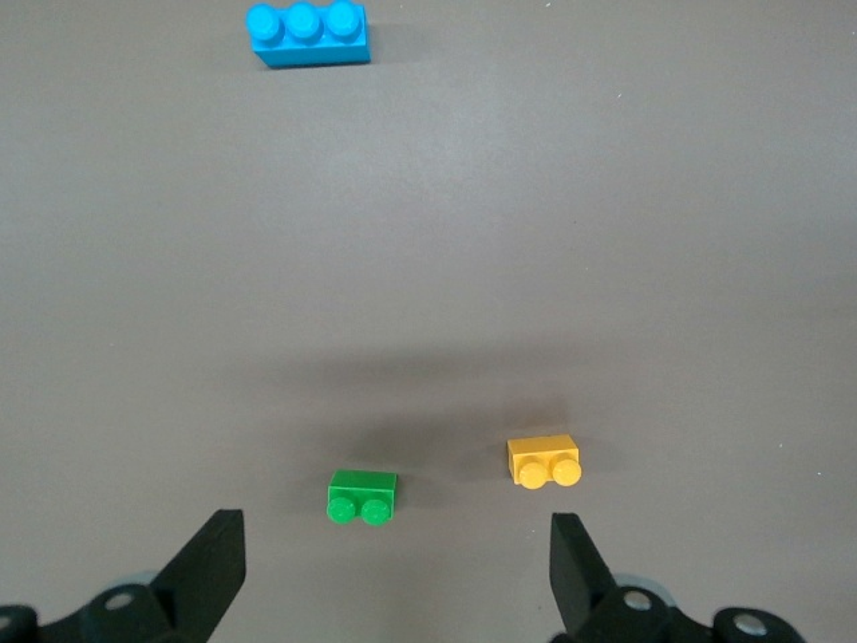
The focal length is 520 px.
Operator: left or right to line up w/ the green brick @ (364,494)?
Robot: left
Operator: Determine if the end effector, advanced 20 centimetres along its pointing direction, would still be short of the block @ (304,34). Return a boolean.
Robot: True
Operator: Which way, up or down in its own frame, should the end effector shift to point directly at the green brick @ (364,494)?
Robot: down
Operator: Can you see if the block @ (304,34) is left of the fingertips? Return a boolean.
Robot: True
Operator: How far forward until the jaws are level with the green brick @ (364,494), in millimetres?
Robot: 314
